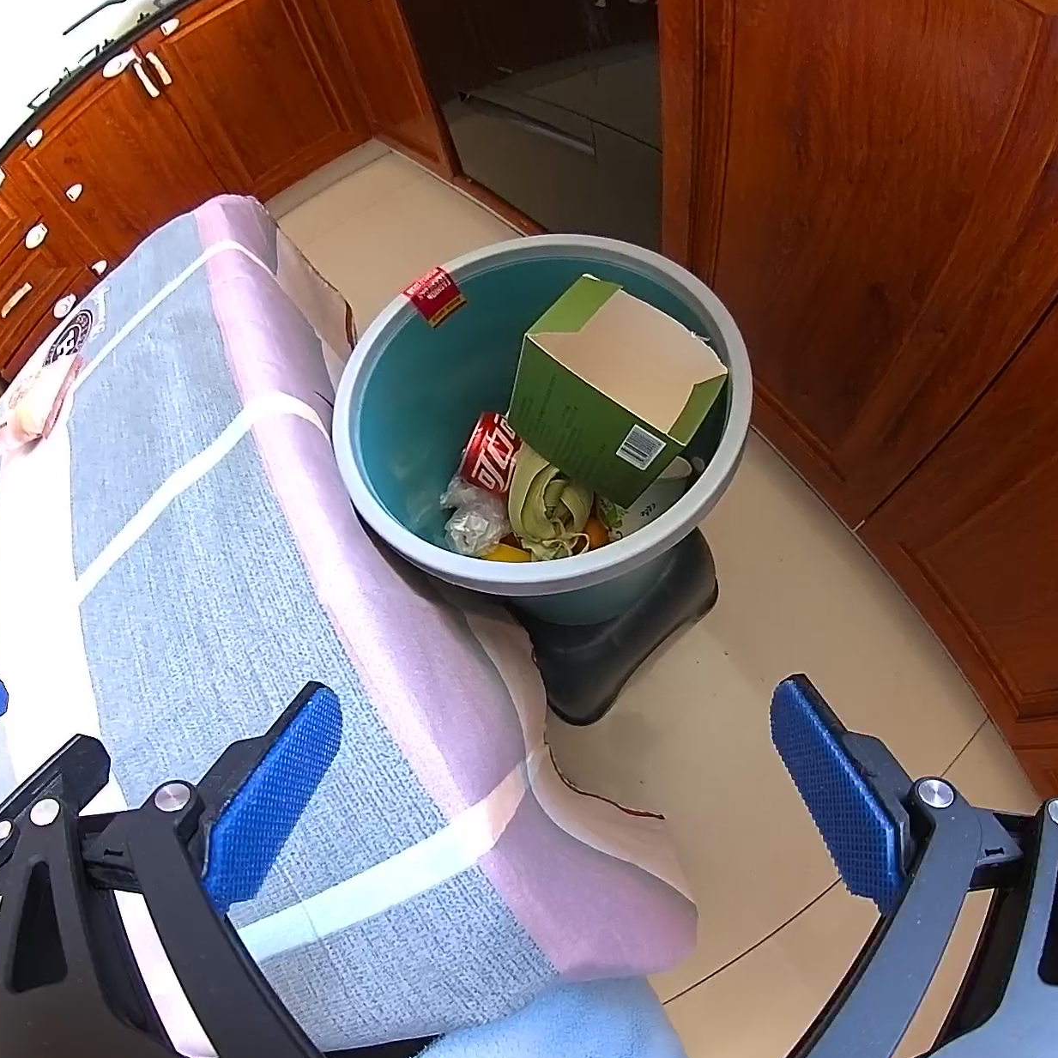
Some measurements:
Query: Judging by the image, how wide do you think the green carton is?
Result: Edge to edge, the green carton spans 0.093 m.
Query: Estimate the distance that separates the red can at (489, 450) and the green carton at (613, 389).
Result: The 3D distance between the red can at (489, 450) and the green carton at (613, 389) comes to 0.140 m.
